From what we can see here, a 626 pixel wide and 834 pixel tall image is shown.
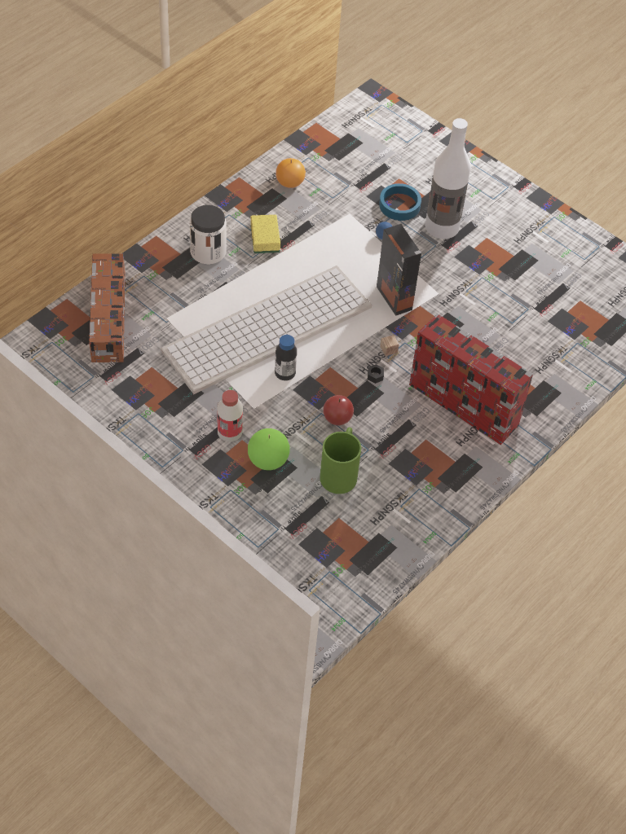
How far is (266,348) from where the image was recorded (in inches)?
115.96

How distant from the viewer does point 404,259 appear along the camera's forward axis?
113.94 inches

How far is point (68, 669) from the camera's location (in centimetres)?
352.2

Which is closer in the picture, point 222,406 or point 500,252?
point 222,406

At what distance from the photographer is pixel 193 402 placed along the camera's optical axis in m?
2.877

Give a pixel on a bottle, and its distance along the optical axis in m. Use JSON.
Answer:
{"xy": [230, 416], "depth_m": 2.760}

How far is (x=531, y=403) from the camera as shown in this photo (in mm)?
2918

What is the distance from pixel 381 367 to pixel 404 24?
2468mm

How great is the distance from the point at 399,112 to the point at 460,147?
458 millimetres

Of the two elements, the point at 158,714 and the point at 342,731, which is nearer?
the point at 158,714

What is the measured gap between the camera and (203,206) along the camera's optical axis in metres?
3.041

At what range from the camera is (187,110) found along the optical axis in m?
3.185

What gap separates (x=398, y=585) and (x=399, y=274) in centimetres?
66.3

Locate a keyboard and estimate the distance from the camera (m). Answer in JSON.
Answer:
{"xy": [264, 328], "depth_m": 2.975}

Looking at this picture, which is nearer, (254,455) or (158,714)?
(254,455)

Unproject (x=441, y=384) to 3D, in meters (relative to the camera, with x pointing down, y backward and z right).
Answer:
(-0.065, -2.853, 0.252)

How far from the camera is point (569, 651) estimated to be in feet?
11.921

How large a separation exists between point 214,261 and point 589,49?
95.99 inches

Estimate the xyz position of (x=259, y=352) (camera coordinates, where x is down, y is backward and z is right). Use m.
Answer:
(-0.131, -2.938, -0.108)
